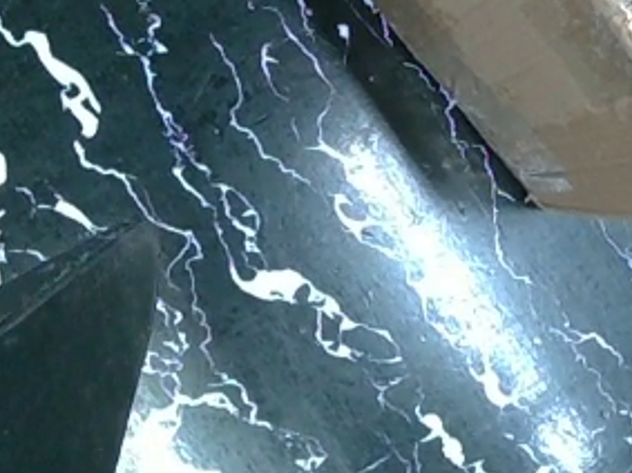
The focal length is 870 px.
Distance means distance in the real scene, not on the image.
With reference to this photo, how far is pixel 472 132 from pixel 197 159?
0.428 ft

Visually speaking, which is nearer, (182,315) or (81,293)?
(81,293)

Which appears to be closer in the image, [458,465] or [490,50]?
[490,50]

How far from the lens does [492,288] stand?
41.8 cm

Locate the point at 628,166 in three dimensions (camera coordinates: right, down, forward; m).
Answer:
(0.107, -0.024, 0.288)

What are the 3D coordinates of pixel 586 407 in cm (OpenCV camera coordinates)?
(13.3, 8.4, 42.6)

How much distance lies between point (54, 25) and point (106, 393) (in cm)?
29.8

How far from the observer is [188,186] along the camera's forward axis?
0.399 meters

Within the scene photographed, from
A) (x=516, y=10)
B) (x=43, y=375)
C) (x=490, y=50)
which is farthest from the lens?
(x=490, y=50)

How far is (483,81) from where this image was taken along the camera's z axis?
0.351 m

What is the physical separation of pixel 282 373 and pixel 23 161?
14.6 cm

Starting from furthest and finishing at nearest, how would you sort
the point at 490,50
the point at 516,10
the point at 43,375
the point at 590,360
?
the point at 590,360 → the point at 490,50 → the point at 516,10 → the point at 43,375

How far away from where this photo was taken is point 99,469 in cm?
12.9

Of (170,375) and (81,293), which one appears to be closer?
(81,293)

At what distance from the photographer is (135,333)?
0.460 feet

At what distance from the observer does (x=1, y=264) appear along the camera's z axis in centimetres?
39.0

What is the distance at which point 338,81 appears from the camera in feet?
1.335

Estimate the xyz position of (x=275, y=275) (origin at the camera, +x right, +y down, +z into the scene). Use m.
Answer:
(-0.017, 0.017, 0.405)

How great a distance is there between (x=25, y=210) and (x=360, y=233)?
0.146 m

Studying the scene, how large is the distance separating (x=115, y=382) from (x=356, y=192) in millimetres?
284

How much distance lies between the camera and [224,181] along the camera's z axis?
40.1 cm

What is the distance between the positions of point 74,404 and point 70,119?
0.294 meters

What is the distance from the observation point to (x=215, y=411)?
1.323ft
